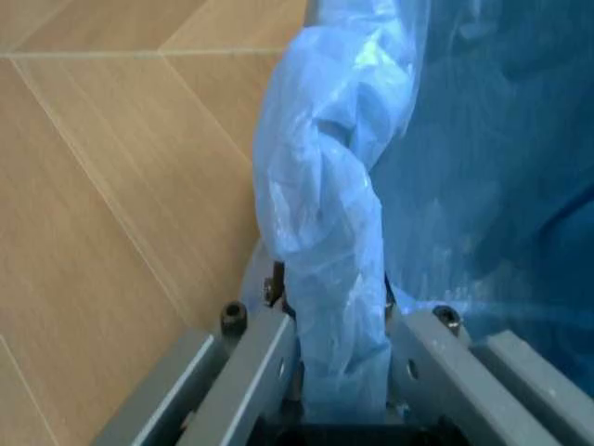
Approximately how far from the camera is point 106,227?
320 mm

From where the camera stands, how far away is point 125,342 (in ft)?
0.963

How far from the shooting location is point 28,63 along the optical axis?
1.242ft

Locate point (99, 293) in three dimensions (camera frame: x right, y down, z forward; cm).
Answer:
(-19.8, 5.2, 30.3)

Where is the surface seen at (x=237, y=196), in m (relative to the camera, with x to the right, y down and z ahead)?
(-0.064, -0.024, 0.336)

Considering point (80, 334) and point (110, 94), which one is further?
point (110, 94)

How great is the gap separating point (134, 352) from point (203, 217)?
121 mm

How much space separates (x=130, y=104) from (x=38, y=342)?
0.216 meters

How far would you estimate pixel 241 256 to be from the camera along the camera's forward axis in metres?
0.321

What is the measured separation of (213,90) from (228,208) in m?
0.125

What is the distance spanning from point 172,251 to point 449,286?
0.875 feet

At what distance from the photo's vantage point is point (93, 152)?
34.4 centimetres

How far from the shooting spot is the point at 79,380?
28.1 cm

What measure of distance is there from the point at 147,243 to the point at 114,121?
12.9 centimetres

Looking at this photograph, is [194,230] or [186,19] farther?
[186,19]

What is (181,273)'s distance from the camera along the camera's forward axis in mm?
314

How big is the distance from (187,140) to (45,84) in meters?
0.191

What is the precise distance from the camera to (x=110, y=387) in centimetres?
28.2

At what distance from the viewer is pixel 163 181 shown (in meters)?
0.339

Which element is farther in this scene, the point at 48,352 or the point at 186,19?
the point at 186,19

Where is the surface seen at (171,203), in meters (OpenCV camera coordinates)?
(-0.137, -0.018, 0.333)
